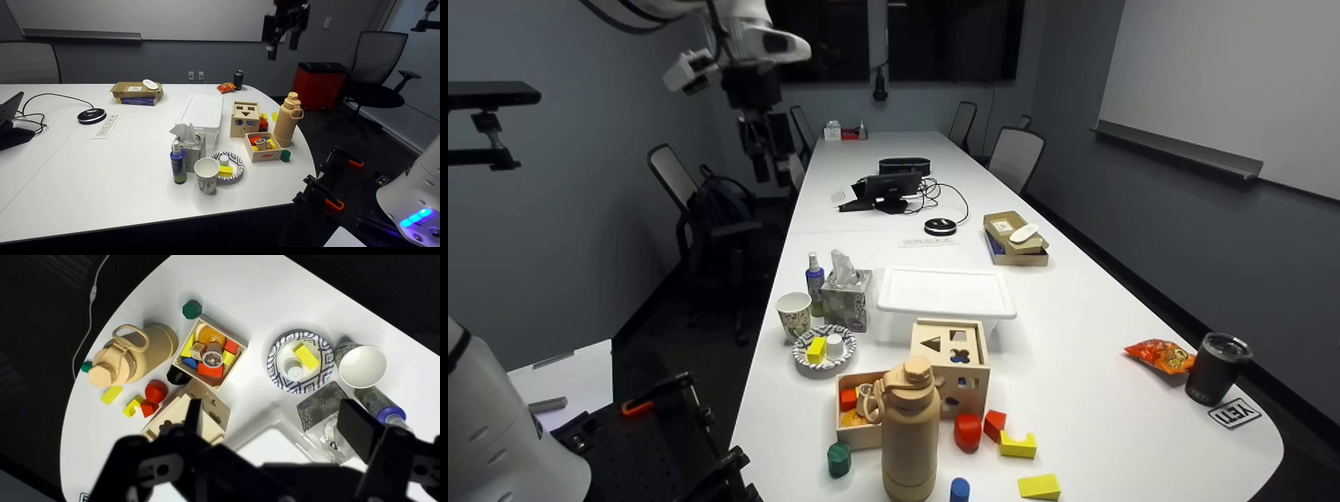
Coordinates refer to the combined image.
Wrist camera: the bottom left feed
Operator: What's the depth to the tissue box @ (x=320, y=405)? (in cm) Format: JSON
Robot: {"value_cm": 59.3}
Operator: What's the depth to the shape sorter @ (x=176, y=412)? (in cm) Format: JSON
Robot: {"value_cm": 53.9}
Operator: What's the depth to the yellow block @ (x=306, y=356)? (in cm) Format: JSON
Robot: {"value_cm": 58.0}
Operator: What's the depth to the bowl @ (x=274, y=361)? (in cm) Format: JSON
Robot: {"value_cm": 61.0}
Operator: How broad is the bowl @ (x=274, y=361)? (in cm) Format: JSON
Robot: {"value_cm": 15.2}
